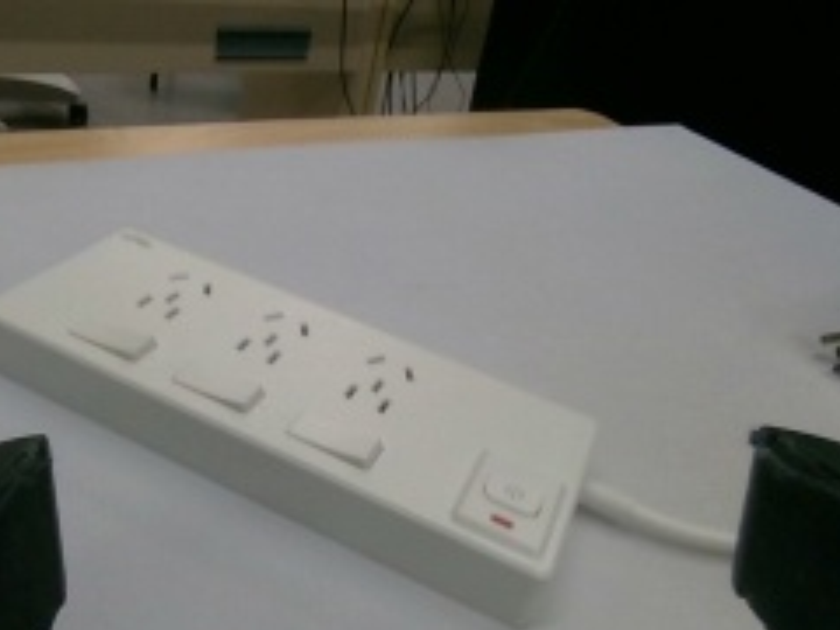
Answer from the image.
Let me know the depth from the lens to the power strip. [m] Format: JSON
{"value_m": 0.244}

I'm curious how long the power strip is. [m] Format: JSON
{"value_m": 0.211}

